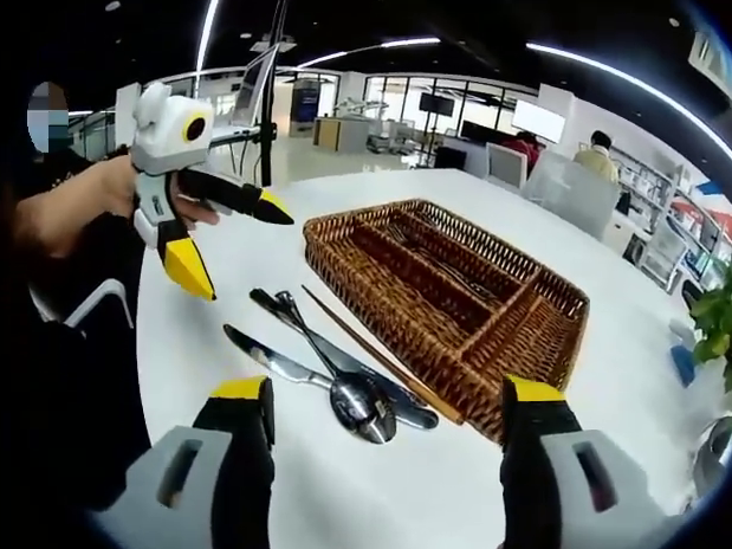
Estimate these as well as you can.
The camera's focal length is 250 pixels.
What distance separates point (409, 117) from the camera? Tell me briefly.
Answer:
Point (409, 117) sits about 495 centimeters away.
Depth to the knife at pixel (263, 357), please. Tell me briefly.
Answer:
Somewhere near 21 centimeters.
Can you tell how far the spoon at pixel (357, 402) is from the camera? Tell me briefly.
Answer:
It's roughly 19 centimeters from the lens.
As seen in the photo, which lies farther from the camera: point (277, 419) or point (477, 368)? Tell me briefly.
Answer:
point (477, 368)
